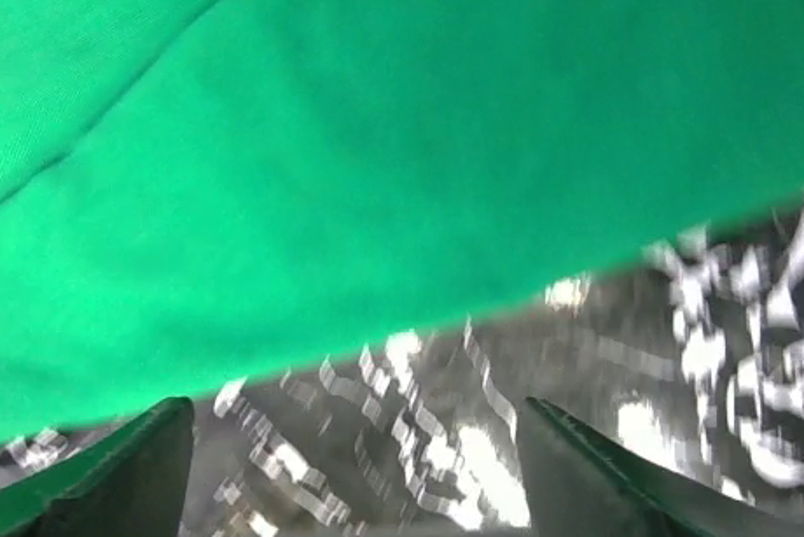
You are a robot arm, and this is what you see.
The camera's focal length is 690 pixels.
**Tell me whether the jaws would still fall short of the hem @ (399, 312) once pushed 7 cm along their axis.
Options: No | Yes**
No

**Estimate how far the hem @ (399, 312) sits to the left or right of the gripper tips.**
Right by 1.2 cm.

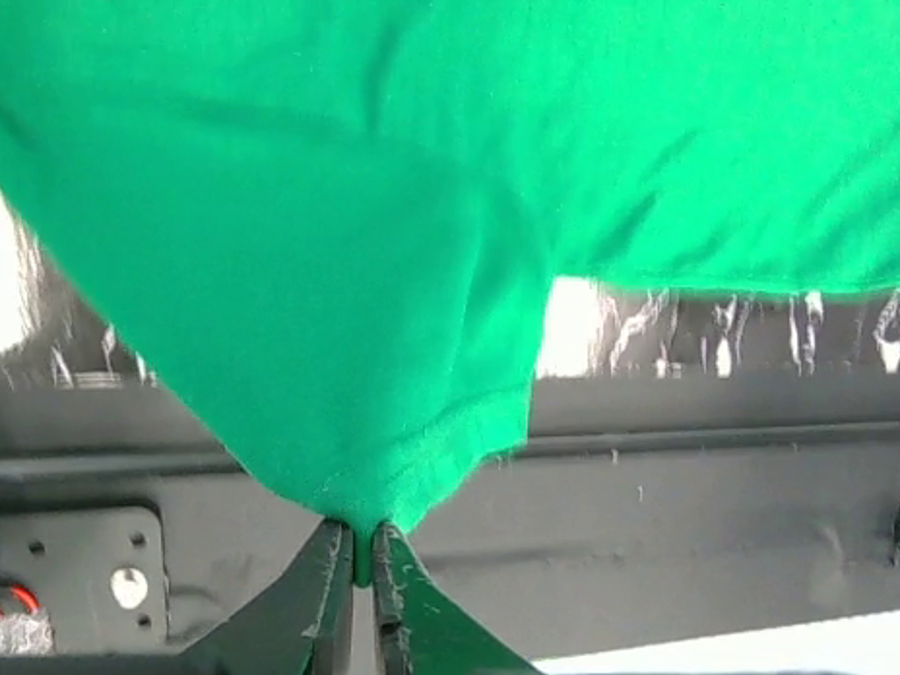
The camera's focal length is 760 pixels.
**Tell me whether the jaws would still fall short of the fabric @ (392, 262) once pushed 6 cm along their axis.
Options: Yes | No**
Yes

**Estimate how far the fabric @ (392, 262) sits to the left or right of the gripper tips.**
Right by 0.8 cm.

